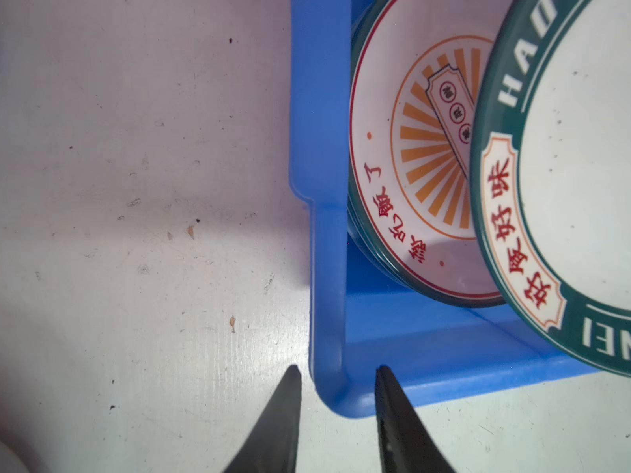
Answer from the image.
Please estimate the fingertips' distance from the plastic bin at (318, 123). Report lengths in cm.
Roughly 8.5 cm.

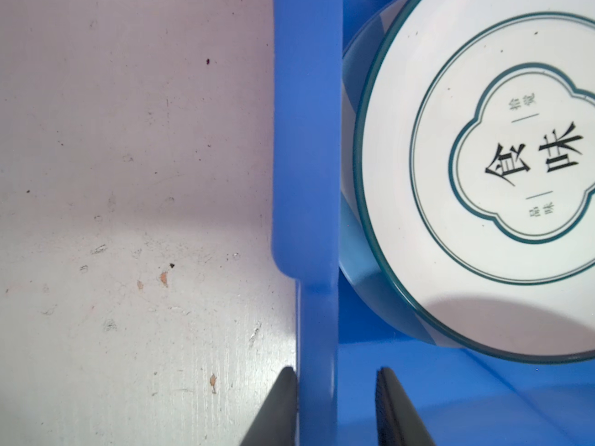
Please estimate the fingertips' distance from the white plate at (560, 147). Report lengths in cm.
Roughly 17.0 cm.

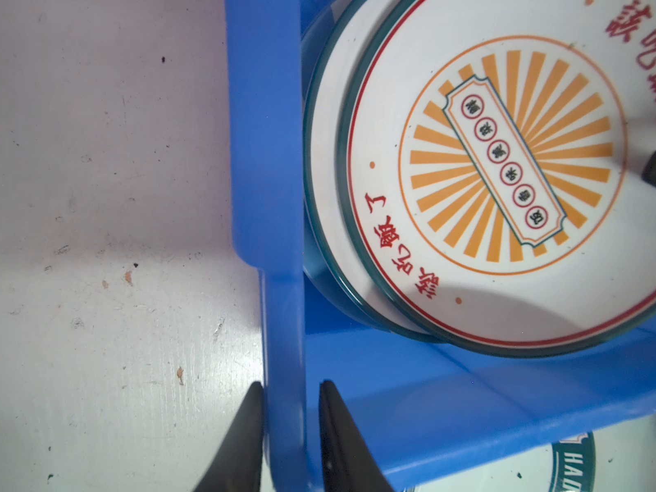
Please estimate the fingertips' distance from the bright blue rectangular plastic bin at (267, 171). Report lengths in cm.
Roughly 7.2 cm.

